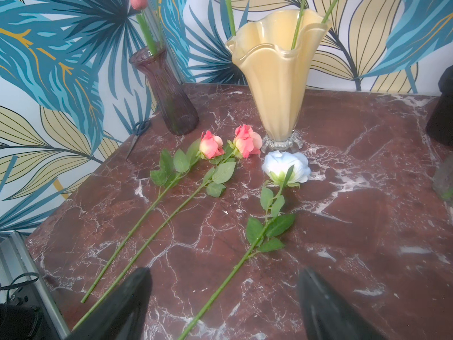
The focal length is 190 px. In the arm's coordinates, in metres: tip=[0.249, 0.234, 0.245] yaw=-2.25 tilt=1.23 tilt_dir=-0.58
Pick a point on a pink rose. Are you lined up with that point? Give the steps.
Pink rose: at (247, 139)
Spot straight below the gripper: (269, 330)
Offset right in the image ≈ 0.004 m
Offset up in the image ≈ 0.308 m
Image right, in the arm's axes = (cos(yaw), sin(yaw)) = (cos(-2.25), sin(-2.25)) = (-0.628, -0.778)
Image up, in the arm's axes = (-sin(yaw), cos(yaw)) = (0.778, -0.628)
Move = offset right × image right + offset up × image up = 0.004 × (-0.628, -0.778) + 0.308 × (0.778, -0.628) = (0.237, -0.197) m
New position = tip + move = (0.249, 0.234) + (0.237, -0.197) = (0.486, 0.037) m
Length of the move = √(0.237² + (-0.197)²) = 0.308 m
Lined up (within 0.02 m)? 0.308 ≥ 0.02, so no
